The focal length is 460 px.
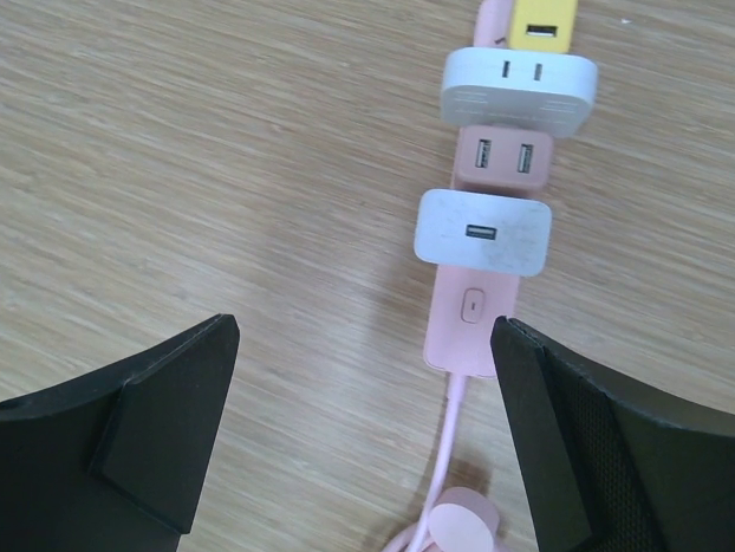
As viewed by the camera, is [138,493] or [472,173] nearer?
[138,493]

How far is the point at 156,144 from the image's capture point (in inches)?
12.11

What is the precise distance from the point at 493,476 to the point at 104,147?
33.2 cm

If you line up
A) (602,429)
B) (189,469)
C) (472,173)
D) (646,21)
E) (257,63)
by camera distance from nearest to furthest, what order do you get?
(602,429), (189,469), (472,173), (646,21), (257,63)

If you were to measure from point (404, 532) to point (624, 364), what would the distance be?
0.161 meters

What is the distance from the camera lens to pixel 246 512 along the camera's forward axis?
306 mm

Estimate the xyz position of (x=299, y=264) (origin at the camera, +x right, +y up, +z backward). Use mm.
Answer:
(-43, 8, -292)

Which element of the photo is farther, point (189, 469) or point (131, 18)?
point (131, 18)

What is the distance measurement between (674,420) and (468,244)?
0.427ft

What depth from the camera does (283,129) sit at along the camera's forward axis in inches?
11.46

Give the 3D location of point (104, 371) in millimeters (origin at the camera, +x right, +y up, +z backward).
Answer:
(-55, -20, -97)

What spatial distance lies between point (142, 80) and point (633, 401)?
338 millimetres

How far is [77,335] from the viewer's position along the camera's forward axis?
32.4cm

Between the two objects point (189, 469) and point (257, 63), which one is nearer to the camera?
point (189, 469)

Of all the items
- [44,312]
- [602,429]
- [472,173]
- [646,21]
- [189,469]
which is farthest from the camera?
[44,312]

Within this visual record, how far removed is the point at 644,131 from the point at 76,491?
0.292m

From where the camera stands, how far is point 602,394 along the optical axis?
0.270ft

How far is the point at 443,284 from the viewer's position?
25.0 centimetres

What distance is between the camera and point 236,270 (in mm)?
300

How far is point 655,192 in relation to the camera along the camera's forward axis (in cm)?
25.3

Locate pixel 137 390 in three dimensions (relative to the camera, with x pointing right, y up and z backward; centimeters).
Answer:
(-4.5, -2.3, -9.1)

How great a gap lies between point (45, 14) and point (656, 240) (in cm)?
42.2

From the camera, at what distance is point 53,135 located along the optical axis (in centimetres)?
32.2
